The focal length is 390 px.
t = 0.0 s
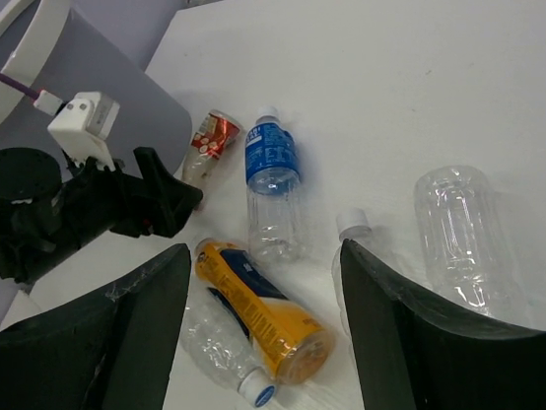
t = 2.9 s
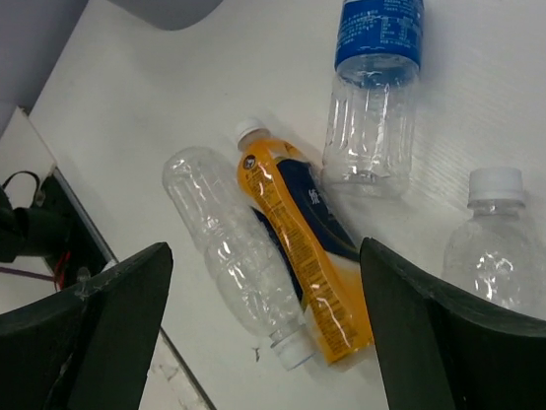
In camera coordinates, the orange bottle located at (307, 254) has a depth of 27.6 centimeters.
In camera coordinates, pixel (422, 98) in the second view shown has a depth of 30.5 centimeters.
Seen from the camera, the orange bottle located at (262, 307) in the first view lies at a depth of 37.5 centimeters.
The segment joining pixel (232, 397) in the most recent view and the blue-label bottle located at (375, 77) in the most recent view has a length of 30.6 centimeters.
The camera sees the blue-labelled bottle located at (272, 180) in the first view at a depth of 45.0 centimeters.
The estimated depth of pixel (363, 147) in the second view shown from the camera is 28.0 centimeters.
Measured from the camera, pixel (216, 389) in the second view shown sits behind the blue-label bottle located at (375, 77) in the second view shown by 8.7 centimeters.
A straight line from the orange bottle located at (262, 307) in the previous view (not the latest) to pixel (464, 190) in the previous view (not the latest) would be 20.8 centimeters long.
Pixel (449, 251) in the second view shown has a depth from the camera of 24.5 centimeters.
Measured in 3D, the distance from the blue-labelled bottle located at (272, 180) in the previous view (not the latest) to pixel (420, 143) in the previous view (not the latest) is 16.6 centimeters.
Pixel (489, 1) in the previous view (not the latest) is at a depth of 42.4 centimeters.
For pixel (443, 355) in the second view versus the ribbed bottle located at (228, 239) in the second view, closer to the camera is pixel (443, 355) in the second view.
